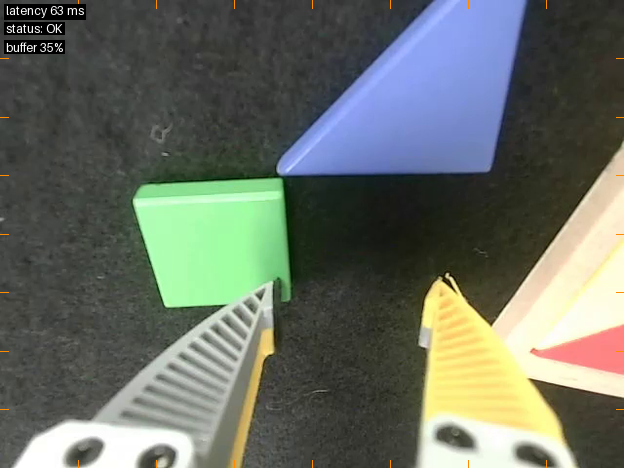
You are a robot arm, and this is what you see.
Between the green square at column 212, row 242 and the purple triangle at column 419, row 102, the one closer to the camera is the purple triangle.
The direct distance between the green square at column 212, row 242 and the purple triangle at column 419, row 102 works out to 5.8 cm.
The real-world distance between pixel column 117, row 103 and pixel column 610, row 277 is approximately 13.3 cm.
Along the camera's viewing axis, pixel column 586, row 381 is 14.7 cm out.
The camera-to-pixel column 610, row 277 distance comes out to 12.1 cm.
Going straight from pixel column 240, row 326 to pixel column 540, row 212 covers 8.0 cm.
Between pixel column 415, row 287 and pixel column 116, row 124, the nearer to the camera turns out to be pixel column 116, row 124.
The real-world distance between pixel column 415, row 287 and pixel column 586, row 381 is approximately 7.3 cm.
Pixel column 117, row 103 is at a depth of 9.9 cm.
